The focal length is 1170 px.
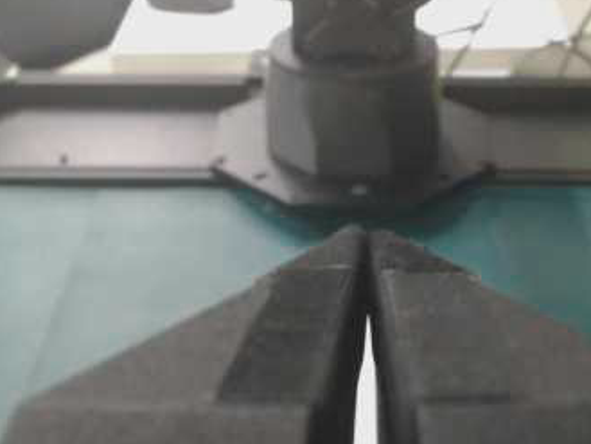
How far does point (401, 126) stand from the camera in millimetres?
670

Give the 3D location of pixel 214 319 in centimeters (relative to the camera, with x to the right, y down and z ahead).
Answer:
(-0.8, 0.9, 11.4)

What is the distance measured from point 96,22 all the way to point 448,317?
1.410 metres

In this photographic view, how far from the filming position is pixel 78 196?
709mm

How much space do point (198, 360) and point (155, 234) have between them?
22.53 inches

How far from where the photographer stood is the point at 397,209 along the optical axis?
0.667 m

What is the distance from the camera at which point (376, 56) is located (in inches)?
25.47

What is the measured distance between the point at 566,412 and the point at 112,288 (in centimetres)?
54.6

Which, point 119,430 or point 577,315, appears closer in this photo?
point 119,430

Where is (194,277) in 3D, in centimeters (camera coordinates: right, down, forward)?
(-5.3, 3.0, 62.7)

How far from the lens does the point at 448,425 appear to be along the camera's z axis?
0.087 m

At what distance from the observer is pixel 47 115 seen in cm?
81.5

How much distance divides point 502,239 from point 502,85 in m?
0.202

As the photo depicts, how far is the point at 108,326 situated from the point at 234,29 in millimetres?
513

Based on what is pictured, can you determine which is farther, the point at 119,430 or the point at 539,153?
the point at 539,153

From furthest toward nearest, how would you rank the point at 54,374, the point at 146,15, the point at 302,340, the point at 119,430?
the point at 146,15 > the point at 54,374 > the point at 302,340 > the point at 119,430

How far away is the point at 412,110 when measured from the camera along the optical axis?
669mm

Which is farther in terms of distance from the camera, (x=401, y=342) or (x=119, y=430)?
(x=401, y=342)

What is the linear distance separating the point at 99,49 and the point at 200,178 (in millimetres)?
753

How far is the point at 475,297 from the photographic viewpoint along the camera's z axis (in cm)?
11.8

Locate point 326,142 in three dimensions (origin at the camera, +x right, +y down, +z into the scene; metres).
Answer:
(0.018, -0.046, 0.673)

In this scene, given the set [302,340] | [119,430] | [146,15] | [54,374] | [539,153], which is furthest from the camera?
[146,15]

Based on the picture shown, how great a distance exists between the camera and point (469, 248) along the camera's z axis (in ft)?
2.121
